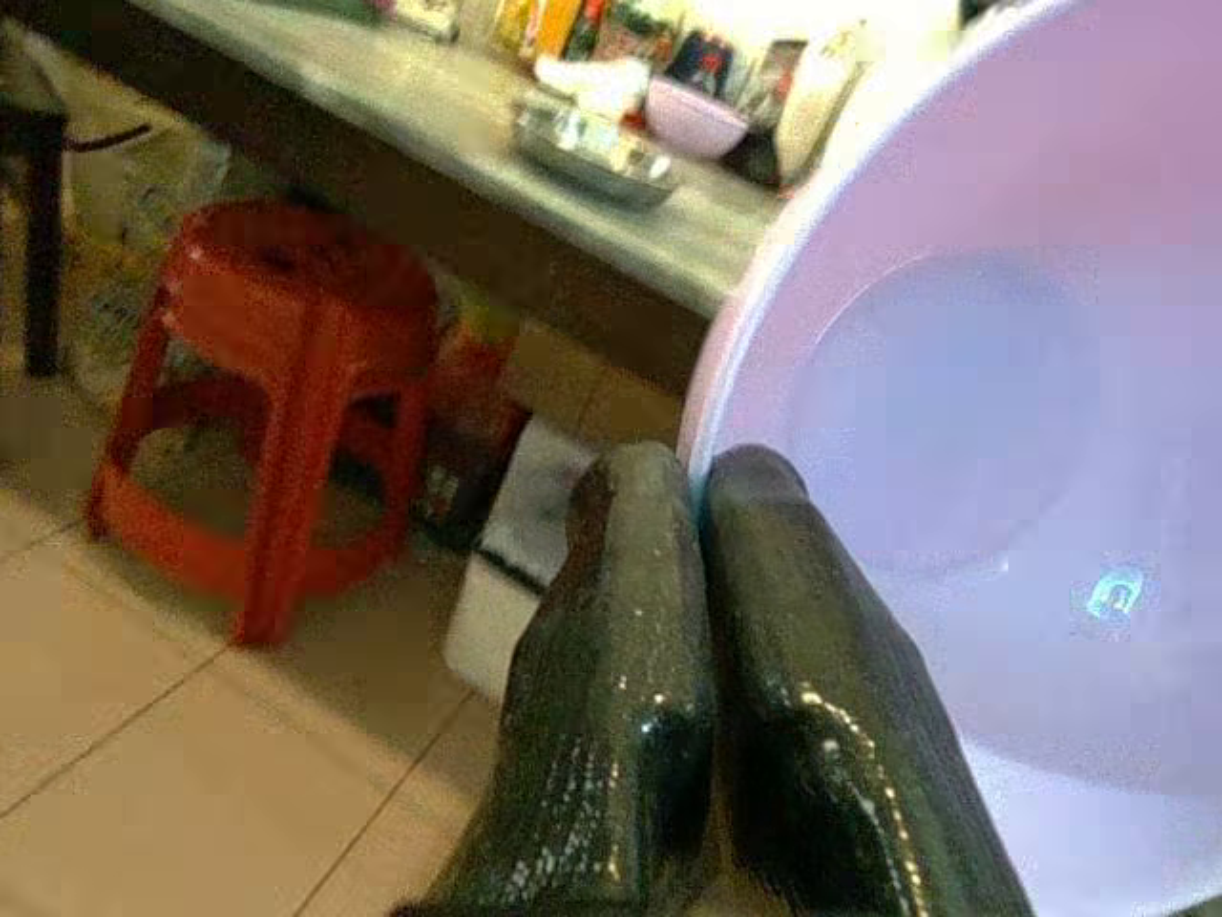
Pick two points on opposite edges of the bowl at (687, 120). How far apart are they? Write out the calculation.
Physical size ≈ 12.4 cm
Edge pixels: (646, 100), (735, 144)
Apparent size = √((735 − 646)² + (144 − 100)²) = 99 px
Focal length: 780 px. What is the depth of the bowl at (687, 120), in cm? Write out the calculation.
Depth = focal length × physical size ÷ apparent size = 780 × 12.4 ÷ 99 = 97.7 cm
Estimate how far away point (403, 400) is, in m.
1.049
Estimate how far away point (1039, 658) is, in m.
0.149
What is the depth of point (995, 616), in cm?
15.0
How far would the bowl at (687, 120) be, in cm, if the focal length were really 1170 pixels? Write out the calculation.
Depth = focal length × physical size ÷ apparent size = 1170 × 12.4 ÷ 99 = 146.5 cm
